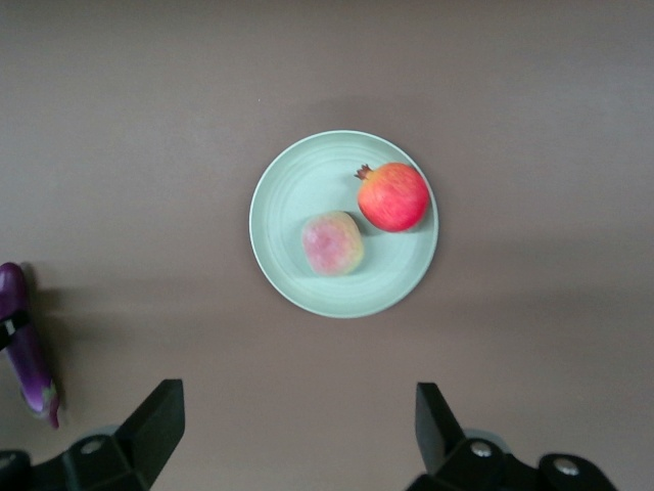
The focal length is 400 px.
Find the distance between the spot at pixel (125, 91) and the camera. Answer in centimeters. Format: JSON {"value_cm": 50.1}
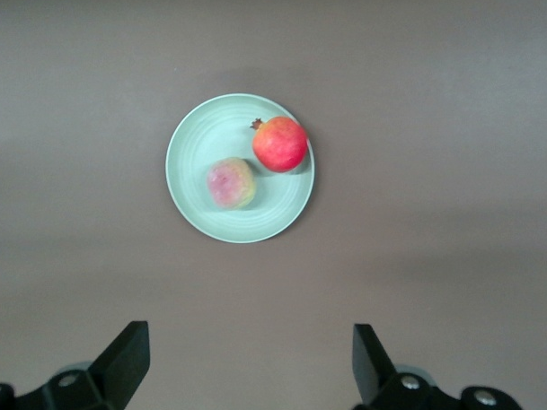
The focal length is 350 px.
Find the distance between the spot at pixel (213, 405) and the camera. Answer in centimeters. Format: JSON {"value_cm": 63.3}
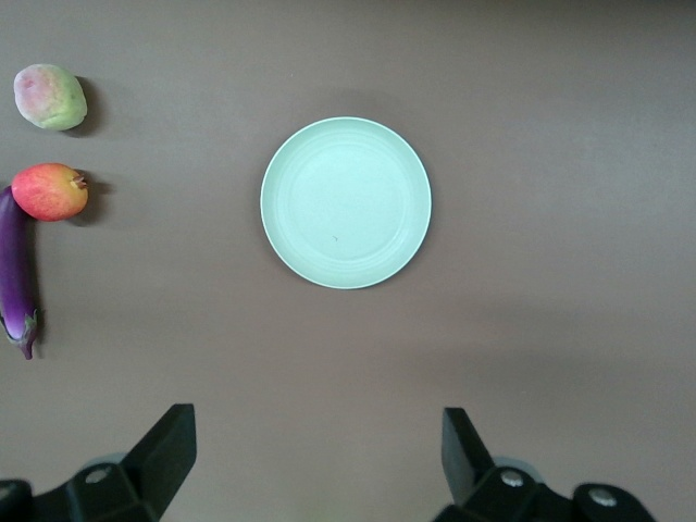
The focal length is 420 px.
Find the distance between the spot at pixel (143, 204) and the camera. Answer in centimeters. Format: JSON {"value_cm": 59.3}
